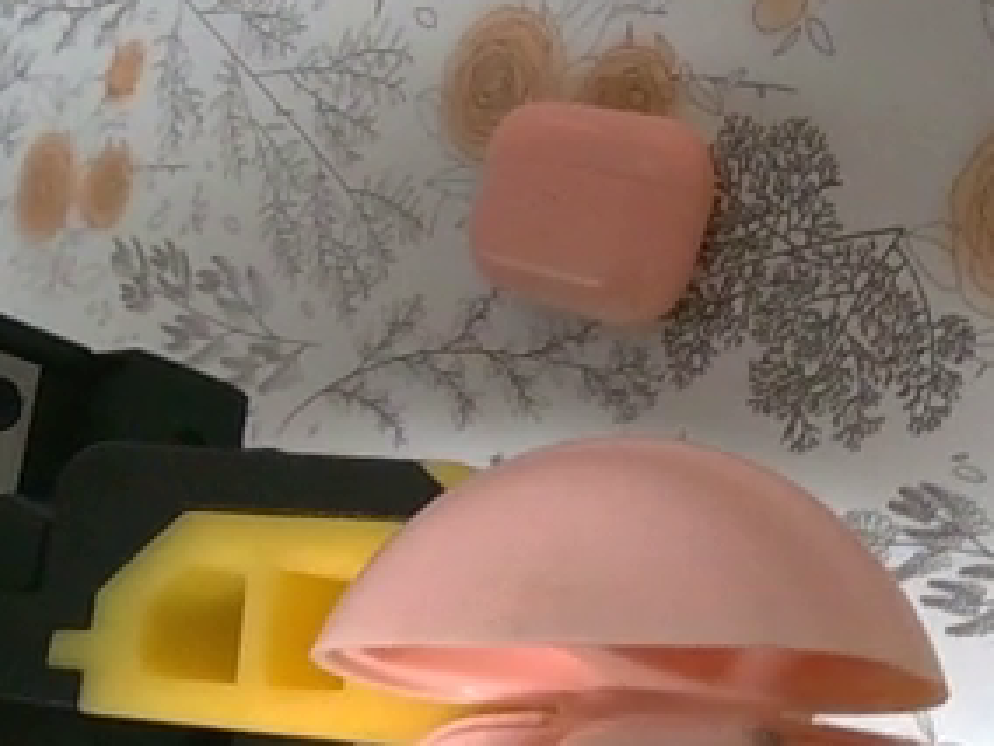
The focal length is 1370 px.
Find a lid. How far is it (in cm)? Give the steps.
Position in the image: (596, 565)
Edge pixels: (368, 565), (893, 581)
Apparent size = √((893 − 368)² + (581 − 565)²) = 525 px
Physical size ≈ 3.7 cm
Distance = focal length × physical size / apparent size = 1370 × 3.7 / 525 = 9.7 cm
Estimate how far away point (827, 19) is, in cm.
28.0
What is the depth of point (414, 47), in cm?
36.1
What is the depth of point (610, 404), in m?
0.306
